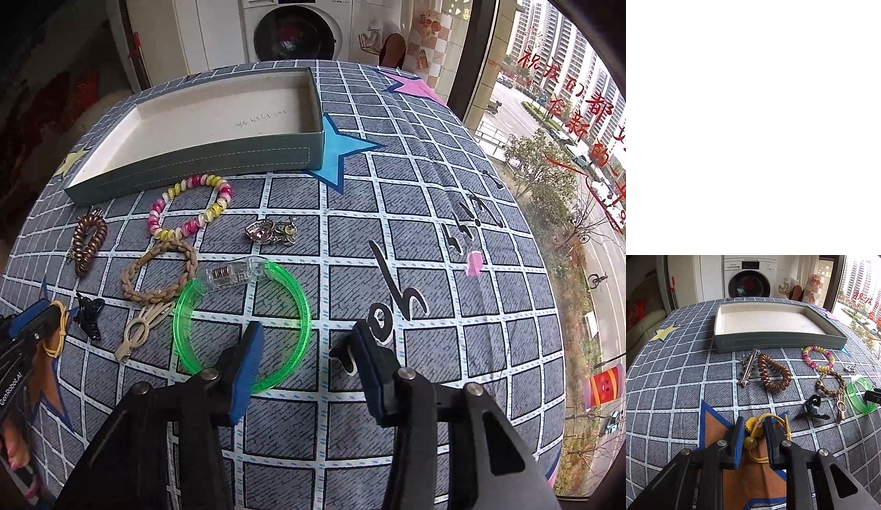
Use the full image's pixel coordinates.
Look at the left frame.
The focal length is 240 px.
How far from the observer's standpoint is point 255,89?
27.8cm

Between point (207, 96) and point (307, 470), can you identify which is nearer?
point (307, 470)

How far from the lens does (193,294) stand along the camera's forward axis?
0.424 ft

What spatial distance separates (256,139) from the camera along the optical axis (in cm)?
15.7

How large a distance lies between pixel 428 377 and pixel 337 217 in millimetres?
119

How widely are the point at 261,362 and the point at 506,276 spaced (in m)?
0.18

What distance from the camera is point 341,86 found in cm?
29.0

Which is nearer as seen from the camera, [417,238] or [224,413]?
[224,413]

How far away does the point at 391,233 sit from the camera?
0.514 ft

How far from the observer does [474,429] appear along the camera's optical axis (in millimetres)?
46

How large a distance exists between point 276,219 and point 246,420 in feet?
0.42

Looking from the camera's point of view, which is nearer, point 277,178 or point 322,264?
point 322,264

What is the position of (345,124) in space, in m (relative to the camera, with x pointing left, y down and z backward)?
(-0.043, -0.155, -0.227)

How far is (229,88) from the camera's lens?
27.0cm

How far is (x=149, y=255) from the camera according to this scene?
145 millimetres

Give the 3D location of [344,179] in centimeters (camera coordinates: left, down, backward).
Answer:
(-3.0, -7.0, -18.1)

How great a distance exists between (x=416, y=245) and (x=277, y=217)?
3.88 inches
